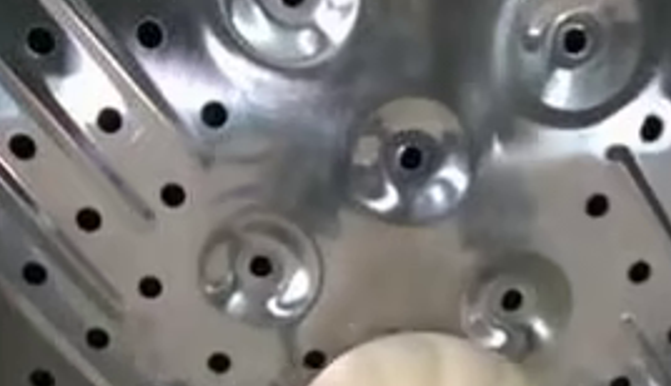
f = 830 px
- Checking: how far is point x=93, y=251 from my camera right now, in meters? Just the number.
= 0.230
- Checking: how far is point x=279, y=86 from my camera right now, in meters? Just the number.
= 0.216
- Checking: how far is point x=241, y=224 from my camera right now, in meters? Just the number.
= 0.228
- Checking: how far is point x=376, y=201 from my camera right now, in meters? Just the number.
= 0.225
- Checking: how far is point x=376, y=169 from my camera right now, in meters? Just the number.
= 0.222
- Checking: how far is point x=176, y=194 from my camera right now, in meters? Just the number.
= 0.225
